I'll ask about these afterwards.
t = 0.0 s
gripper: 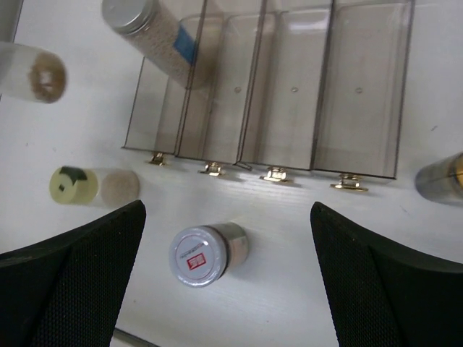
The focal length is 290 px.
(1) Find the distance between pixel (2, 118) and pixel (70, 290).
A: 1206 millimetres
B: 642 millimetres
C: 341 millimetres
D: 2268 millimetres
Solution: B
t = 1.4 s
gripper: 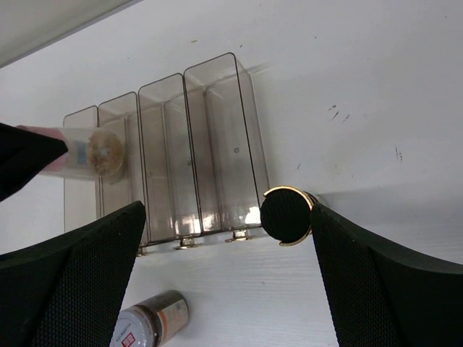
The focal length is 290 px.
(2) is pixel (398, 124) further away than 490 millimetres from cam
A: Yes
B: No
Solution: B
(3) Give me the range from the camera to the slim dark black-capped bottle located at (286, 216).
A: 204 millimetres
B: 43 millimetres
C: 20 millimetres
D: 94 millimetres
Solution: A
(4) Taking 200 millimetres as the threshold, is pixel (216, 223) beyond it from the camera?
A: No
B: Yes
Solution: B
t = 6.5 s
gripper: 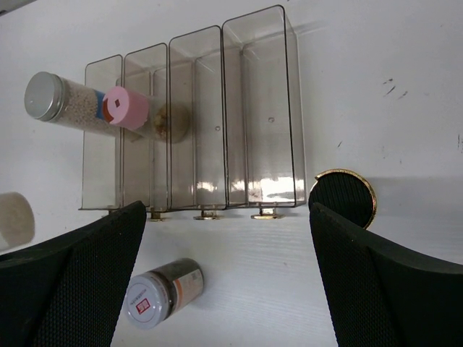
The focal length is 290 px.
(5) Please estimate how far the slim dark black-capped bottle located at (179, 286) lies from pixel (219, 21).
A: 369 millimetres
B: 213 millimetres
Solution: A
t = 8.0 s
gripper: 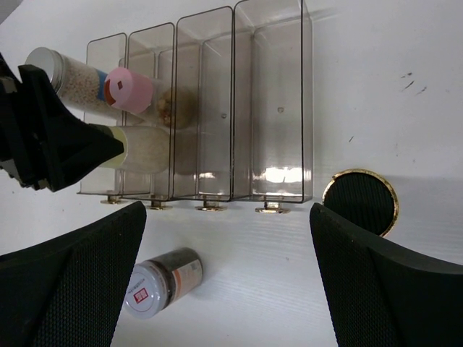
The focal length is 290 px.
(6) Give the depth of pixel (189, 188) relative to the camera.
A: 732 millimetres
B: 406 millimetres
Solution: B
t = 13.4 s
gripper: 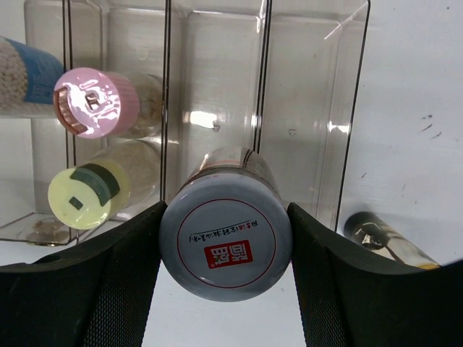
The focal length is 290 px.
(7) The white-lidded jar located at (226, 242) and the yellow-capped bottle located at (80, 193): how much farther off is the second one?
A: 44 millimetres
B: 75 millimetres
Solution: B
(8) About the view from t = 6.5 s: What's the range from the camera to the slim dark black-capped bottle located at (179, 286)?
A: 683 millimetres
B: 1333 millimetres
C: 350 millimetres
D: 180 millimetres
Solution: C
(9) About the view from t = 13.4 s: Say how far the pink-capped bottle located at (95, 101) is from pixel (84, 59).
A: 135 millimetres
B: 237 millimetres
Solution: A
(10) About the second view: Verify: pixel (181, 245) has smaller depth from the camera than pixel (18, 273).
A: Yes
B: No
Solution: B
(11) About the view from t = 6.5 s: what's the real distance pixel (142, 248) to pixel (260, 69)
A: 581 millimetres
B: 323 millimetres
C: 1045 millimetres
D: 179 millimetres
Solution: B
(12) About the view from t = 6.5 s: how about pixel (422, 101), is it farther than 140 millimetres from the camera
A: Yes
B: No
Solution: A
